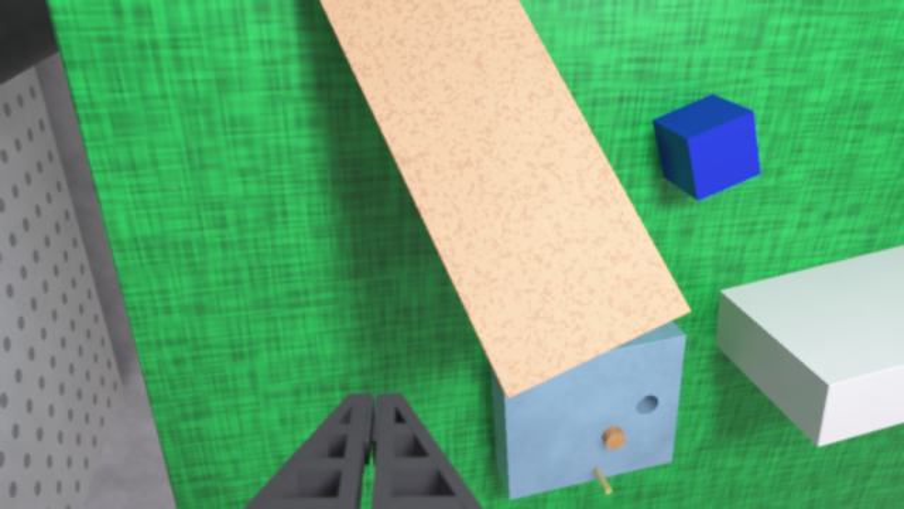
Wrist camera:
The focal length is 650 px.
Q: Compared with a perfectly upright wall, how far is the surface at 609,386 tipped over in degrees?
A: 90 degrees
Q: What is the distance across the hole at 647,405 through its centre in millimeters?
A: 19 mm
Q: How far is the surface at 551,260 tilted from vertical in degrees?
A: 48 degrees
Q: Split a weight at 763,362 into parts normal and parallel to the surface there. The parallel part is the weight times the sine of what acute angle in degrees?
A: 90 degrees
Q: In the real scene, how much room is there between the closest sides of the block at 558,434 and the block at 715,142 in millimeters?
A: 113 mm
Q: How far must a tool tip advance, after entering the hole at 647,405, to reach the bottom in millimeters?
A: 14 mm
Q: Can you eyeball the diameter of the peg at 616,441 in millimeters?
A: 17 mm
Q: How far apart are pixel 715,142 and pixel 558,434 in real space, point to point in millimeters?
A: 243 mm
